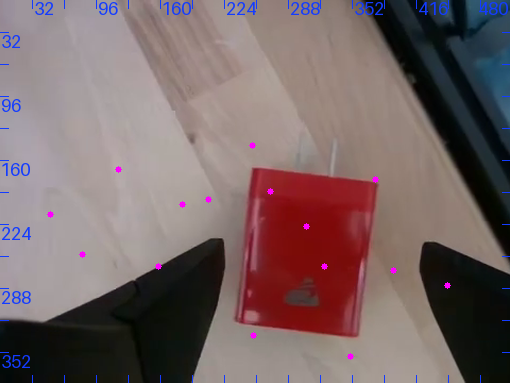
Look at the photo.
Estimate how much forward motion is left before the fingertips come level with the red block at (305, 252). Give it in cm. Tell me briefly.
Close to 0.9 centimetres.
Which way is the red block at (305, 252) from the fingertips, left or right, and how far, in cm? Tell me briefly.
Looks like 0.4 centimetres left.
